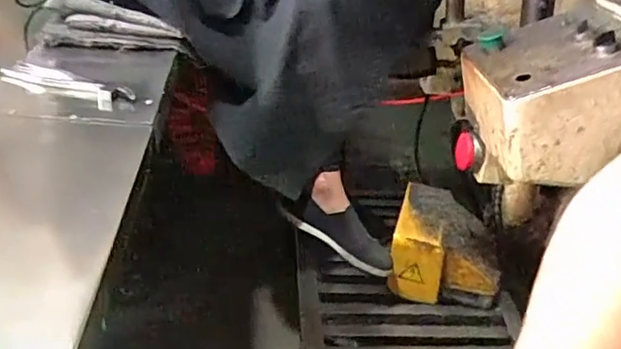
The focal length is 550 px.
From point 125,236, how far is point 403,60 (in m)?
0.637

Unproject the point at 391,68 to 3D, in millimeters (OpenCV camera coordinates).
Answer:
(162, -211, 1093)

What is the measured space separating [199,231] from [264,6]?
448 millimetres

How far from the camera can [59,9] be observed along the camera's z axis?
0.875m

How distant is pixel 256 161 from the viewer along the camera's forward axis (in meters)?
1.049

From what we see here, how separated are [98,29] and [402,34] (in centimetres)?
54.3

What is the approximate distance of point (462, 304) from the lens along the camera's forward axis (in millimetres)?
1109

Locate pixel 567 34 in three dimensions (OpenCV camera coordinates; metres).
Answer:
(0.380, -0.206, 0.810)

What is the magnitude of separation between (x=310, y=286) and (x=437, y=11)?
0.604 metres

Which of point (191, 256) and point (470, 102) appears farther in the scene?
point (191, 256)

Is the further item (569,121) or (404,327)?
(404,327)

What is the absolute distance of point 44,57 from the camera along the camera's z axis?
0.880m

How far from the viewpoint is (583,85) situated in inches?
28.04

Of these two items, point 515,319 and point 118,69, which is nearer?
point 118,69

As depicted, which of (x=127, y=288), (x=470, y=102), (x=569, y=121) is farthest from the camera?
(x=127, y=288)

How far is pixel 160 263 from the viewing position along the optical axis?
1059mm

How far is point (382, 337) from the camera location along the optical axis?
3.453 ft

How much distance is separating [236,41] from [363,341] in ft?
2.006

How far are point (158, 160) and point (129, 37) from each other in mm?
220

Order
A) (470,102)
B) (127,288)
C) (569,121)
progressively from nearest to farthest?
(569,121)
(470,102)
(127,288)

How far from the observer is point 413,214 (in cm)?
113.0

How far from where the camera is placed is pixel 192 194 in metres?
1.052

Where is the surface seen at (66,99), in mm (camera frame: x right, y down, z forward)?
(-328, -101, 739)
